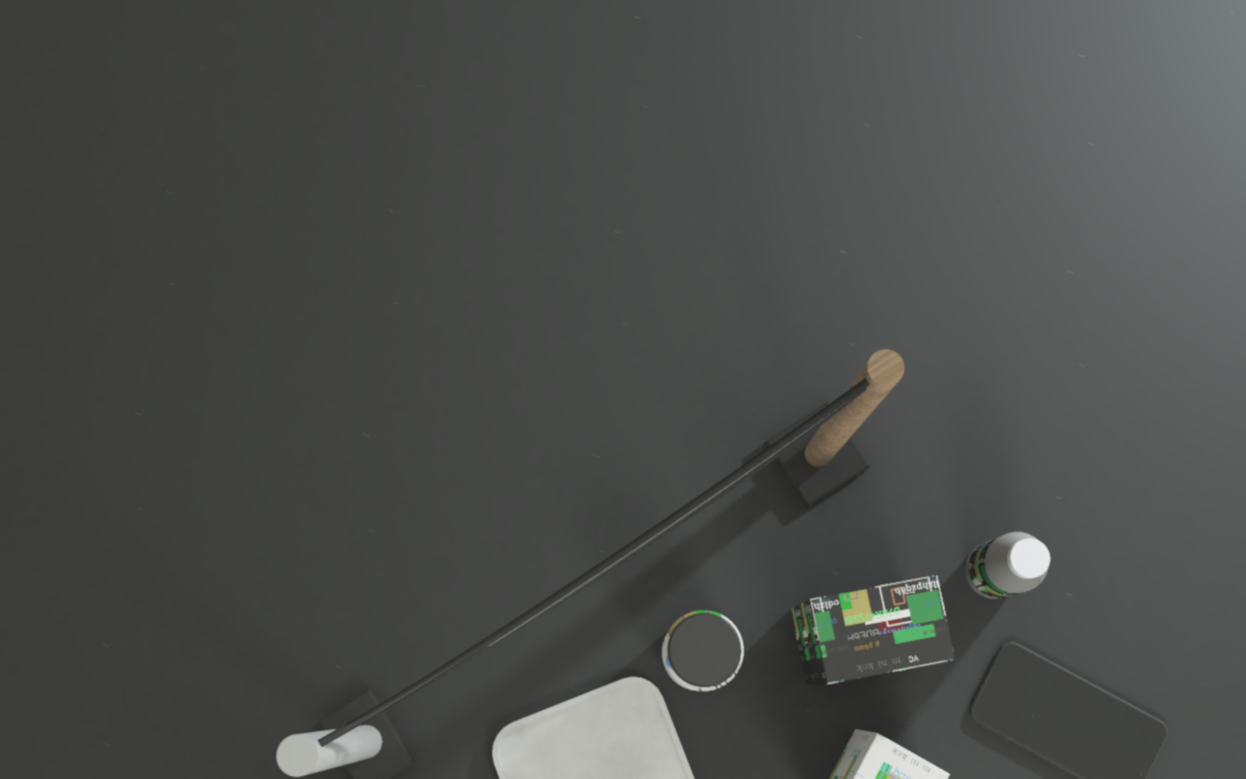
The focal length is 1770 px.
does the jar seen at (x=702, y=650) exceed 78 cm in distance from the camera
Yes
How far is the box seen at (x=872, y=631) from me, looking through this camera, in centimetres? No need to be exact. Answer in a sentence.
The depth is 134 cm.
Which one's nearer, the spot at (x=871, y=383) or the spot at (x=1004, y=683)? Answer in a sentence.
The spot at (x=871, y=383) is closest.
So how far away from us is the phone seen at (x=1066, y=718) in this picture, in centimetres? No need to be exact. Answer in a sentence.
The camera is 148 cm from the phone seen at (x=1066, y=718).
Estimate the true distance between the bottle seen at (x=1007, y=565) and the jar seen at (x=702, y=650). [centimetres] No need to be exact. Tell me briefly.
25 cm
